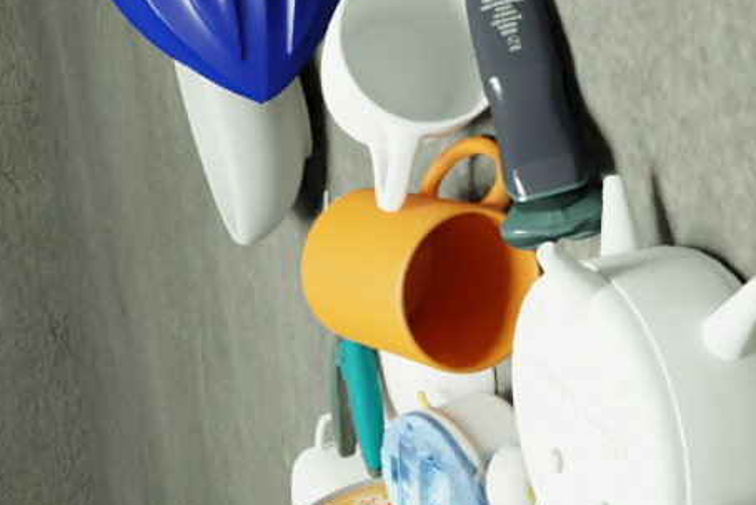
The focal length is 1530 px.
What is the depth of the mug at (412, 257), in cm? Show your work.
Edge pixels: (301, 260), (537, 261)
Actual size: about 11.3 cm
Apparent size = sqrt((537 - 301)^2 + (261 - 260)^2) = 236 px
Distance from the camera = focal length * actual size / apparent size = 1530 * 11.3 / 236 = 73.3 cm
